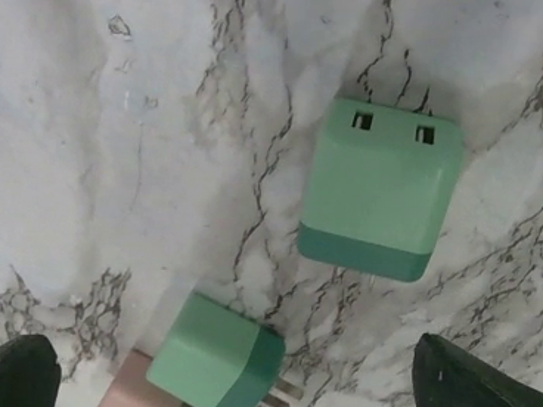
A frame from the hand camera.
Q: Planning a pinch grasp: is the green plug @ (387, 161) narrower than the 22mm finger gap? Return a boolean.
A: false
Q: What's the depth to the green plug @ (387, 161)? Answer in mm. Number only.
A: 176
